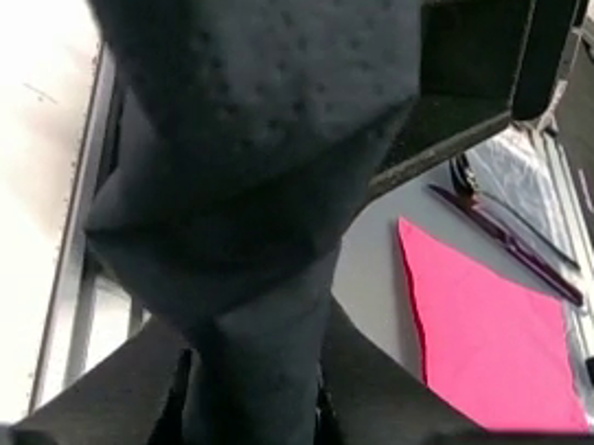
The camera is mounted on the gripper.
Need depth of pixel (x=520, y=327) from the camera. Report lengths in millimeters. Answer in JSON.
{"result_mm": 703}

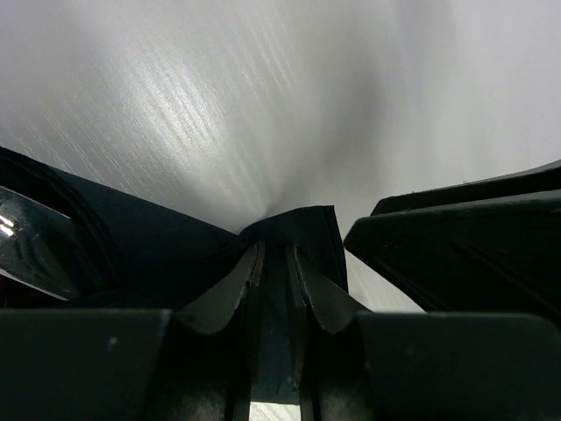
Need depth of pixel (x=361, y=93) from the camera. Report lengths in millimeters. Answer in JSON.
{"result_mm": 176}

